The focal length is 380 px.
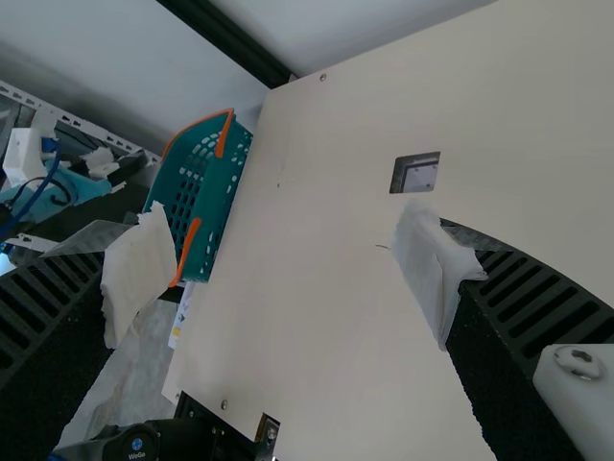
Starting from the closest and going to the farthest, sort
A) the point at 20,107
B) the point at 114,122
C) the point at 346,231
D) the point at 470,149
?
1. the point at 470,149
2. the point at 346,231
3. the point at 20,107
4. the point at 114,122

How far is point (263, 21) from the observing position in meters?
0.654

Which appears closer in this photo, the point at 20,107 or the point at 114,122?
the point at 20,107

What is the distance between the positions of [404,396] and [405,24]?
0.523 m

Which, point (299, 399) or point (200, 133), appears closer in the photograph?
point (299, 399)

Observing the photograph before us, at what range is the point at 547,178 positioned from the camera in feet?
1.155

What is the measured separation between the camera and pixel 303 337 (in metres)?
0.500

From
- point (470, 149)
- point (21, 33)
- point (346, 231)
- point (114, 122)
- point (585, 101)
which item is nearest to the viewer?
point (585, 101)

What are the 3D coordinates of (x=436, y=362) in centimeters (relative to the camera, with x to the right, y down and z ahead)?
(12.8, 13.1, 37.0)

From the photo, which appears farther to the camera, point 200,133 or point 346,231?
point 200,133

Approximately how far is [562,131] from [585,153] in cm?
3.2

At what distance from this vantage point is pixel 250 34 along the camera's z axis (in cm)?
68.8

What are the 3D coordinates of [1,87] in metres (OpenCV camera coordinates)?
(-0.803, -0.371, 0.977)

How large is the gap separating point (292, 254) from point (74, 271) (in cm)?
48.6

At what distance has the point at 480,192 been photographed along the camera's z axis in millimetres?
394

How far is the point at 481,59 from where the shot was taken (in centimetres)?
44.4

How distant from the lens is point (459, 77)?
45.8 cm

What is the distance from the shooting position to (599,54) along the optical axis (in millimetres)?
354

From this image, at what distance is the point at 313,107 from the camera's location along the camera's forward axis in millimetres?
648

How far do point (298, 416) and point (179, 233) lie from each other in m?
0.567

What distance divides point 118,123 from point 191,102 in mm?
398

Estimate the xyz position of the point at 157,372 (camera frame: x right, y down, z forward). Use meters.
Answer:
(-0.771, 0.731, 1.923)

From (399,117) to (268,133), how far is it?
0.298 metres
